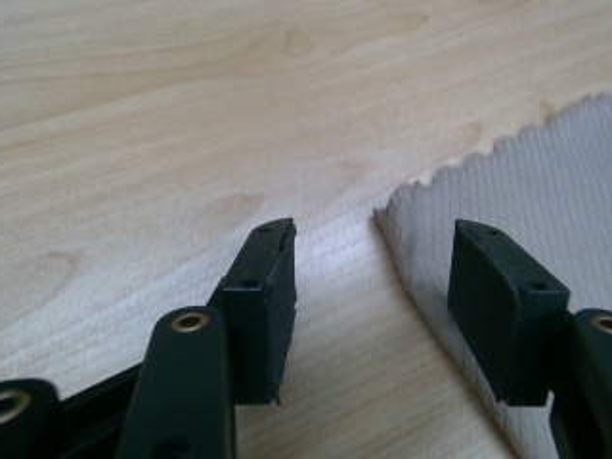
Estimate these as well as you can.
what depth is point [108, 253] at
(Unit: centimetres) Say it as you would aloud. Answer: Eleven centimetres.
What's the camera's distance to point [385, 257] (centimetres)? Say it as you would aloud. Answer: Twelve centimetres.
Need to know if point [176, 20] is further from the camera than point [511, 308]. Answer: Yes.
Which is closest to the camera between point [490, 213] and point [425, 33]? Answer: Point [490, 213].
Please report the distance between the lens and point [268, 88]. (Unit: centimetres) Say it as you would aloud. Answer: Fourteen centimetres.
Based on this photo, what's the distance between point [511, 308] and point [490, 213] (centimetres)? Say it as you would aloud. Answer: Six centimetres.
